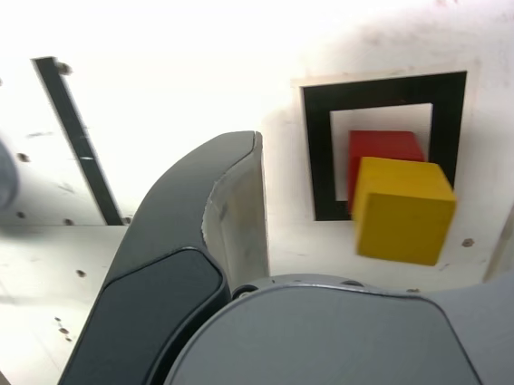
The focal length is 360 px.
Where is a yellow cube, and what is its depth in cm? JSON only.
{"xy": [404, 199], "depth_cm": 16.4}
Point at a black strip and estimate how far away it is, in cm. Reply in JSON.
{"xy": [46, 67], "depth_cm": 25.5}
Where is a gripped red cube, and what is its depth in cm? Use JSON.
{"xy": [399, 145], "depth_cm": 21.2}
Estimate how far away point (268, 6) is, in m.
0.21
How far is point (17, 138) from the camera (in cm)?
29.2
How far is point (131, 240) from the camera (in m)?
0.08
